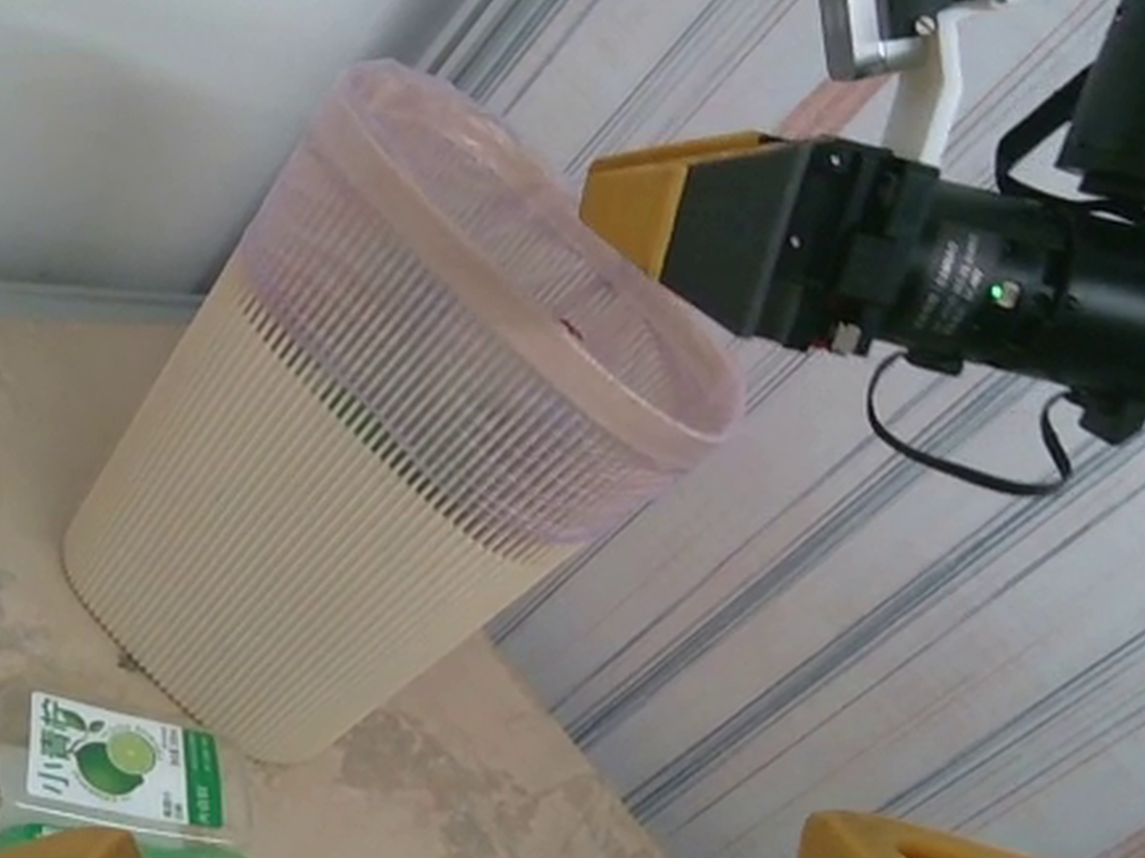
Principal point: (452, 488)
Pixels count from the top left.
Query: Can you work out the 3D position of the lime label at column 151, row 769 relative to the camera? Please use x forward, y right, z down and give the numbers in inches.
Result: (18.2, -5.4, 5.0)
